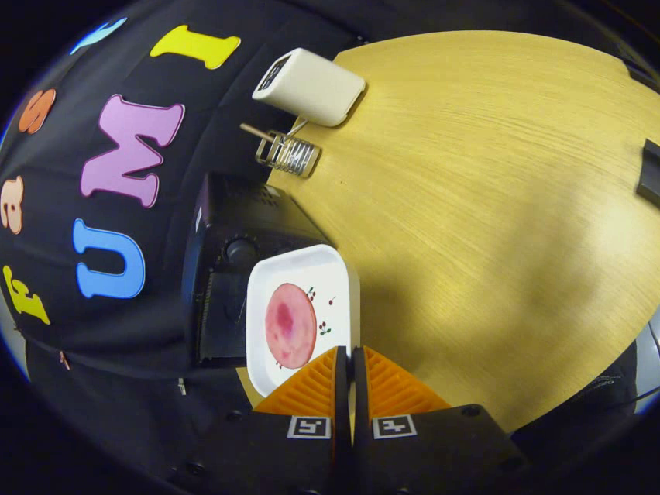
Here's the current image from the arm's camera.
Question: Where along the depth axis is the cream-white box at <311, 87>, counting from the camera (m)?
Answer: 0.340

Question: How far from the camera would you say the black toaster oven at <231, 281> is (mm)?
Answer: 310

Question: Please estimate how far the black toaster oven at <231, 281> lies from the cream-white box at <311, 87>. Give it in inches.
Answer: 14.4

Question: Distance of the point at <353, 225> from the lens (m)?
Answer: 0.354

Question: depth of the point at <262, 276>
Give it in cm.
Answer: 24.9

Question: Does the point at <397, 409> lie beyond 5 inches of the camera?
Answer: No.

